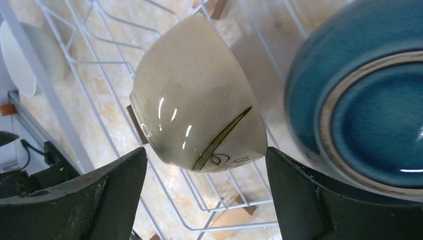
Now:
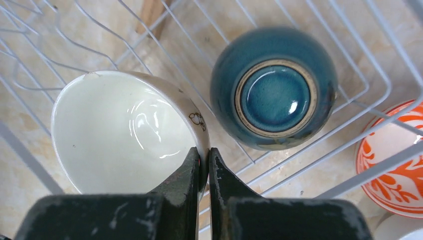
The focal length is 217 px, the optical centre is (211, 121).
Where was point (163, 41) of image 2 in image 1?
[222, 22]
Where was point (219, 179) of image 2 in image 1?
on the gripper
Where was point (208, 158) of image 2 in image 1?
on the gripper
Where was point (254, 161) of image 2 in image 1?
hidden
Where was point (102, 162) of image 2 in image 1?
hidden
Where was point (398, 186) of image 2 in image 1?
out of view
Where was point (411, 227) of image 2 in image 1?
out of view
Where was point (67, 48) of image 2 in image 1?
[130, 20]
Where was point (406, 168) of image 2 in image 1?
out of view
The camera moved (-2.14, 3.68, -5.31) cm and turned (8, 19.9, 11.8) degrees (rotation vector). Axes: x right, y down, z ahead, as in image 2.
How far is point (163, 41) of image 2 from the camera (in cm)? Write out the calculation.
Same point in image 1: (222, 22)
Lens distortion: small
Without the rotation = (222, 22) rotated by (-8, -19.9, -11.8) degrees = (129, 60)
Parallax in x = 129 − 163 = -34 px
Pixels from centre = 129 − 211 = -82 px
Depth = (focal length × move right − pixels from centre × move ahead) ÷ parallax = (217 × (-2.14) − (-82) × (-5.31)) ÷ (-34) = (-464.38 − 435.42) ÷ (-34) = -899.8 ÷ (-34) = 26.5 cm
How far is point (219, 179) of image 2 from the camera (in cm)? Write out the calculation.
Same point in image 1: it moves with the camera, so can't triangulate
Depth ≈ 8.9 cm
